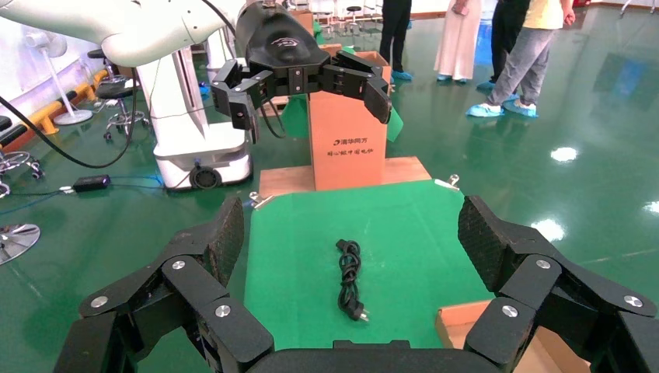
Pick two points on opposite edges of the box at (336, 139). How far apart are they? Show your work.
Actual span ≈ 45.8 cm
Edge pixels: (310, 141), (386, 138)
Span in the image = √((386 − 310)² + (141 − 138)²) = 76 px
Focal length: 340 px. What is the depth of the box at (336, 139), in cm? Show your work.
Depth = focal length × actual span ÷ span in the image = 340 × 45.8 ÷ 76 = 204.9 cm
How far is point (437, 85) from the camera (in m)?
3.87
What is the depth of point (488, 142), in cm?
270.9
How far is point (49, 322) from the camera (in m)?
1.45
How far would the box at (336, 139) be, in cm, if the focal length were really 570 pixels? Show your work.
Depth = focal length × actual span ÷ span in the image = 570 × 45.8 ÷ 76 = 343.5 cm
